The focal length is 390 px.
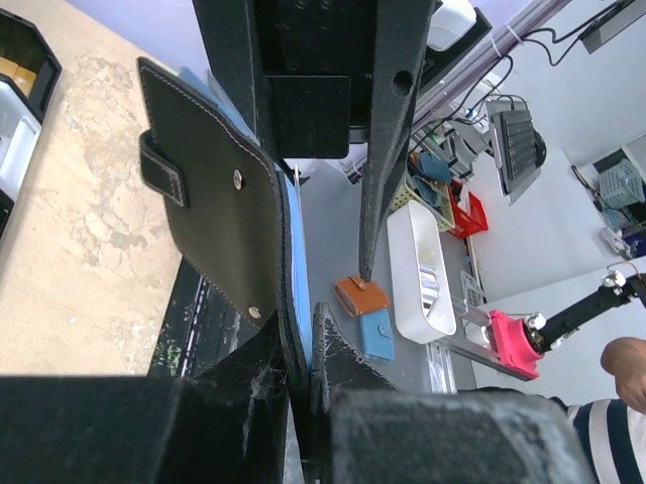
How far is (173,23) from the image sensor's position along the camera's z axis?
72.0 cm

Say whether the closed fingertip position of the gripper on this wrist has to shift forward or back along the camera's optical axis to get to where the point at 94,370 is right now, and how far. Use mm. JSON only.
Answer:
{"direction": "forward", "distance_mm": 284}

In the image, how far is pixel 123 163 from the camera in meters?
0.583

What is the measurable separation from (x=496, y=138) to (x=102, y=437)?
2.485 feet

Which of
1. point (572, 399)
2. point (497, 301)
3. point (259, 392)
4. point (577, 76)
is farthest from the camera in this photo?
point (497, 301)

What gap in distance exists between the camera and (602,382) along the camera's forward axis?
2023 mm

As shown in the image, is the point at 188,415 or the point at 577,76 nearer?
the point at 188,415

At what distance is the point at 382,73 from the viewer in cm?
15.0

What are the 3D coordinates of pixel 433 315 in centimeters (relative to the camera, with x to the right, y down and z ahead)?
(22.8, 15.1, 84.9)

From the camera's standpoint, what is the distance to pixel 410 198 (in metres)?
0.972

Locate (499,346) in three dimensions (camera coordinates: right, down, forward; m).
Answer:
(0.437, 0.258, 0.997)

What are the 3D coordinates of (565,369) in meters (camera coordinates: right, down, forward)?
(1.338, 0.699, 2.187)

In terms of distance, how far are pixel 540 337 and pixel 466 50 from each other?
789mm

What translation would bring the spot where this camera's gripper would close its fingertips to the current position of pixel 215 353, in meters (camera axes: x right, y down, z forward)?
(-0.144, 0.122, 0.382)

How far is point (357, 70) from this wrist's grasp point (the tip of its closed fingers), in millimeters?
108

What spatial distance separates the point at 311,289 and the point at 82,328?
36.0cm

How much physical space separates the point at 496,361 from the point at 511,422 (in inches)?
41.36

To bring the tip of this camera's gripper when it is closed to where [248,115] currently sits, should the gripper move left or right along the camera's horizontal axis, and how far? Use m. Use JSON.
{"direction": "left", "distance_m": 0.024}

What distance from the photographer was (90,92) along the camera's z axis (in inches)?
23.71

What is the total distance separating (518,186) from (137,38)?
79.1cm

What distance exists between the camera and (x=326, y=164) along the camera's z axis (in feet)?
3.070

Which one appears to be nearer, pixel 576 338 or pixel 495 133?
pixel 495 133

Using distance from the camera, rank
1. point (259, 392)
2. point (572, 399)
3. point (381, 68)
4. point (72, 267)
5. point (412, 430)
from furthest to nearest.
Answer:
point (572, 399) > point (72, 267) > point (381, 68) > point (259, 392) > point (412, 430)

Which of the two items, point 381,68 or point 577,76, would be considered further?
point 577,76

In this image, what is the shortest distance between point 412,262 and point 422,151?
0.500 m

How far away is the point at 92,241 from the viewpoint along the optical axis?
49.8cm

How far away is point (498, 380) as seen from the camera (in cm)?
231.2
